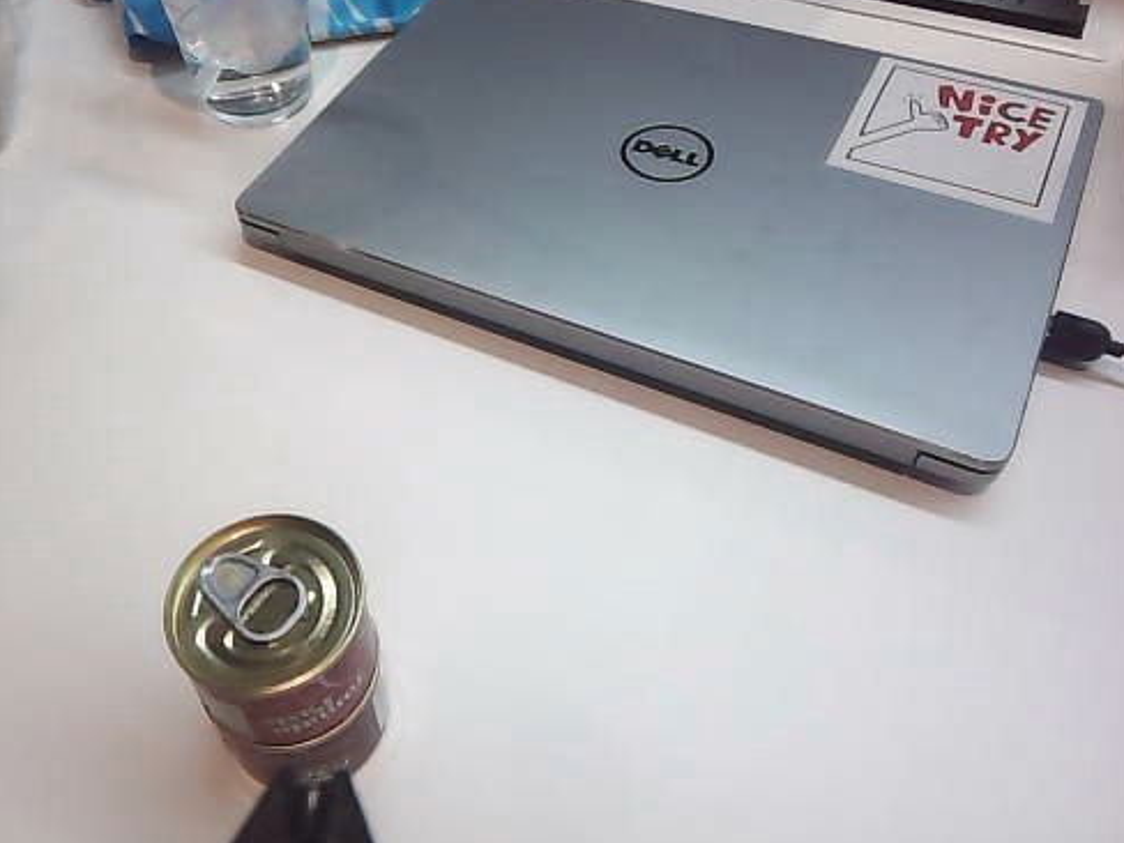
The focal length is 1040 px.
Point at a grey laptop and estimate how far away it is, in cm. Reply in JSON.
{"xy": [802, 236], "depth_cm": 42.1}
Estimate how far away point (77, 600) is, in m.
0.37
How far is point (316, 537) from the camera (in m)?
0.29
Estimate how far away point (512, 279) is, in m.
0.42
